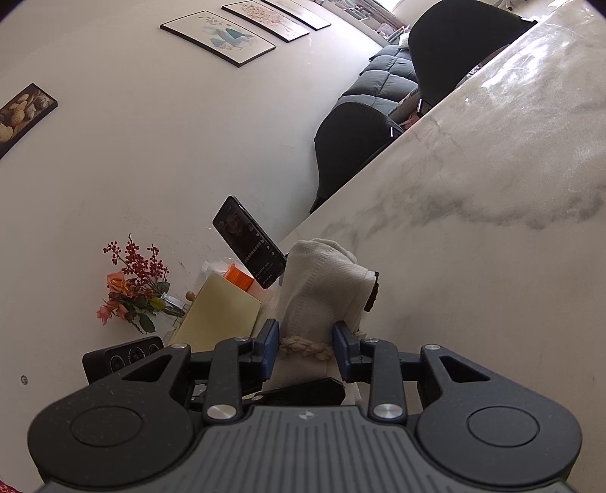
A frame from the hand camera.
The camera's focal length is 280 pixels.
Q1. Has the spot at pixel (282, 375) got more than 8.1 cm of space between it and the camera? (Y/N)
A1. Y

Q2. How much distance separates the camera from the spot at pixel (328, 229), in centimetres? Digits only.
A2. 47.1

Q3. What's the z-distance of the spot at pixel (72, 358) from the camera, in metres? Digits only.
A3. 0.627

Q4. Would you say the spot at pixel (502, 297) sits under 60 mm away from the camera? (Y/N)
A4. N

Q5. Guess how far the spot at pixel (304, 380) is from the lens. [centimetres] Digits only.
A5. 16.1

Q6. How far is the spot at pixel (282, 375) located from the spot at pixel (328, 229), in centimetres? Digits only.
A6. 33.6

